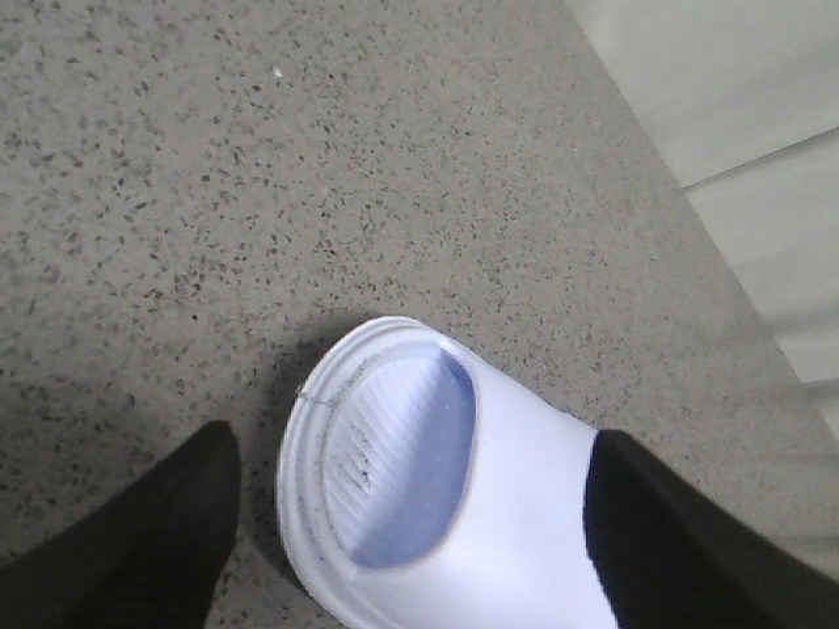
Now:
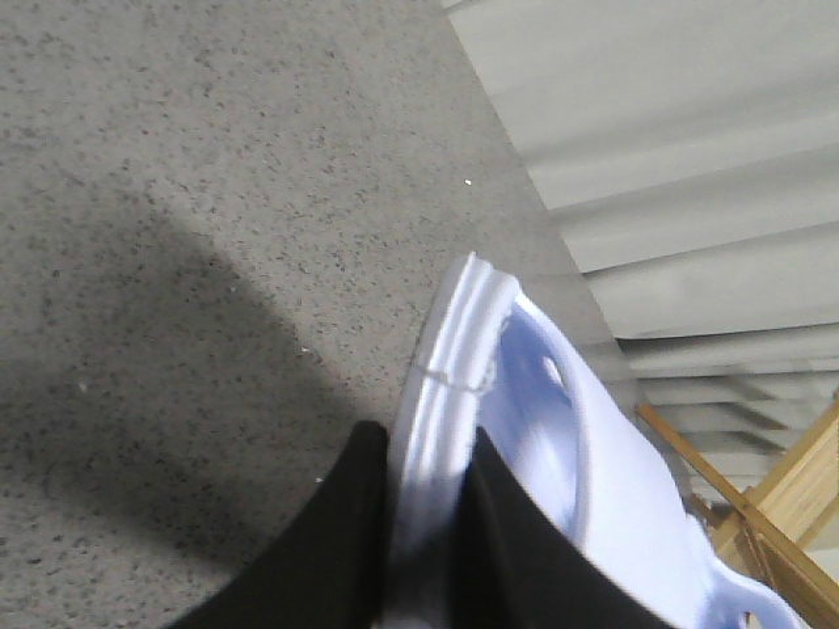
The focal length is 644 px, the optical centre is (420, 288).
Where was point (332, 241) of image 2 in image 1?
hidden
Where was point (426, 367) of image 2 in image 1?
moved
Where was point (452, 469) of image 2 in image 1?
moved
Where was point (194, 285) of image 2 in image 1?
hidden
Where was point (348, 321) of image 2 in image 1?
hidden
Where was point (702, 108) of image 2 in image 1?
out of view
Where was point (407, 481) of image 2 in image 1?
moved
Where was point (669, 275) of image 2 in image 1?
out of view
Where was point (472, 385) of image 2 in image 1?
moved
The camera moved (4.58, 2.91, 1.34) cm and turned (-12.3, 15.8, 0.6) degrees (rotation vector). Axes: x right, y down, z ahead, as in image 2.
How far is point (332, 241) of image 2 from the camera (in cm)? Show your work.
Same point in image 1: hidden, so can't triangulate
Estimated depth ≈ 33.8 cm
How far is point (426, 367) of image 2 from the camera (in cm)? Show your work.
Same point in image 1: it moved, so can't triangulate
Estimated depth ≈ 9.9 cm
